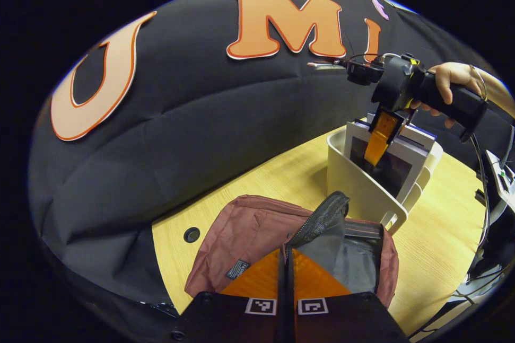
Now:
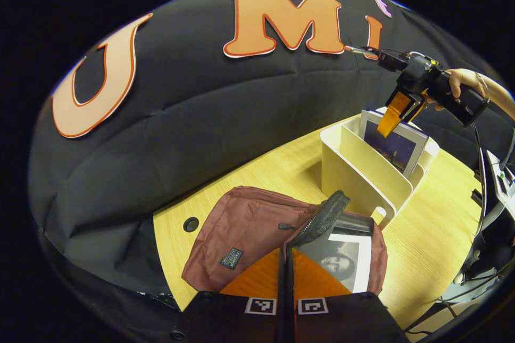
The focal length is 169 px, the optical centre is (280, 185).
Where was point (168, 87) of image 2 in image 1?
[169, 88]
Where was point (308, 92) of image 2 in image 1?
[311, 97]
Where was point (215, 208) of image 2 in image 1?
[218, 217]
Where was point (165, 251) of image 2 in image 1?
[165, 261]
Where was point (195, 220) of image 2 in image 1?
[196, 230]
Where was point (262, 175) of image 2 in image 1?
[265, 183]
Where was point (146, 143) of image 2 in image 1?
[145, 148]
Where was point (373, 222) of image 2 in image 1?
[382, 228]
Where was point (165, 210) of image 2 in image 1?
[165, 220]
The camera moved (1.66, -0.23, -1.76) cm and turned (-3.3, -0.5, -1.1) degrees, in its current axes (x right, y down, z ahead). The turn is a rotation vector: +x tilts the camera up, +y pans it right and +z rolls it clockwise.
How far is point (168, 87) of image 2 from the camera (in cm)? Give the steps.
Match in image 1: (169, 88)
Lens distortion: too large to triangulate
Depth by eye ≈ 21.5 cm
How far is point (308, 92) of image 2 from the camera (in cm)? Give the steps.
Match in image 1: (311, 97)
Lens distortion: too large to triangulate
Depth by eye ≈ 45.1 cm
